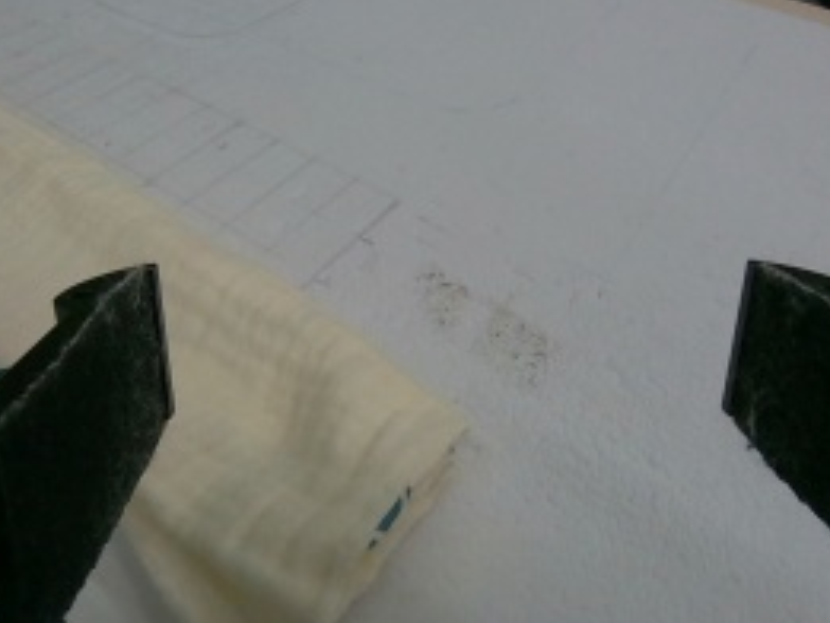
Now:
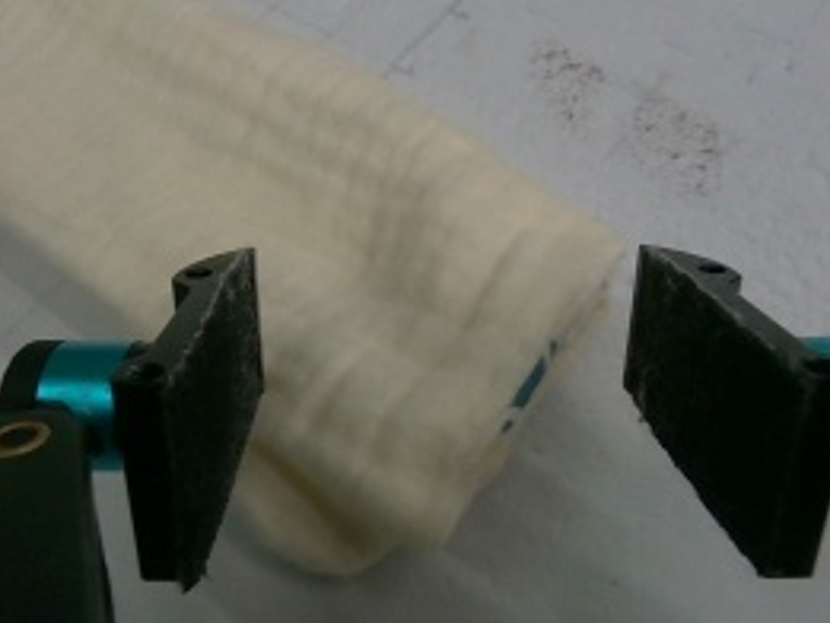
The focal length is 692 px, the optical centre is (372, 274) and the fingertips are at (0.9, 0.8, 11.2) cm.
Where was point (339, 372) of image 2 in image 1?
[262, 508]
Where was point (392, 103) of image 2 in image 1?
[309, 312]
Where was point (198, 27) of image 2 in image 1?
[172, 248]
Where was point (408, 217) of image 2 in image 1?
[317, 398]
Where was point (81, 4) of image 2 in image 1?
[83, 224]
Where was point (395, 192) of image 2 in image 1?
[310, 379]
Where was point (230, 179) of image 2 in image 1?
[190, 365]
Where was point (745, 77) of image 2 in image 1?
[568, 300]
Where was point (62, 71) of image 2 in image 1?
[61, 269]
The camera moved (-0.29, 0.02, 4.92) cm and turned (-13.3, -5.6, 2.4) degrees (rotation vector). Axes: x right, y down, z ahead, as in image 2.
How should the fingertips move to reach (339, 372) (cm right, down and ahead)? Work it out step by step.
Same point in image 1: (262, 508)
Lens distortion: small
With the camera's turn undone = (262, 508) rotated by (13.3, 5.6, -2.4) degrees = (340, 340)
Disparity in y = 340 - 372 = -32 px
Pixels from centre = 340 - 274 = 66 px
Depth = (focal length · move down - pixels from centre · move ahead) / disparity = (692 · 0.02 - 66 · 4.92) / (-32) = (13.84 - 324.72) / (-32) = -310.88 / (-32) = 9.7 cm
Right of the camera = (x - centre x) · depth / focal length = (339 - 372) · 9.7 / 692 = -0.5 cm
Down from the camera = (y - centre y) · depth / focal length = (372 - 274) · 9.7 / 692 = 1.4 cm
Offset = (right, down, depth) - fingertips = (-0.5, 1.4, 9.7) - (0.9, 0.8, 11.2) = (-1.4, 0.6, -1.5) cm
Would closing now pinch that exact spot? yes
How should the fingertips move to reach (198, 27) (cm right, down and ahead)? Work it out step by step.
Same point in image 1: (172, 248)
Lens distortion: small
With the camera's turn undone = (172, 248) rotated by (13.3, 5.6, -2.4) degrees = (234, 92)
Disparity in y = 92 - 27 = 65 px
Pixels from centre = 92 - 274 = -182 px
Depth = (focal length · move down - pixels from centre · move ahead) / disparity = (692 · 0.02 - (-182) · 4.92) / 65 = (13.84 - (-895.44)) / 65 = 909.28 / 65 = 14.0 cm
Right of the camera = (x - centre x) · depth / focal length = (198 - 372) · 14.0 / 692 = -3.5 cm
Down from the camera = (y - centre y) · depth / focal length = (27 - 274) · 14.0 / 692 = -5.0 cm
Offset = (right, down, depth) - fingertips = (-3.5, -5.0, 14.0) - (0.9, 0.8, 11.2) = (-4.4, -5.8, 2.8) cm
Would closing now pinch that exact spot? no
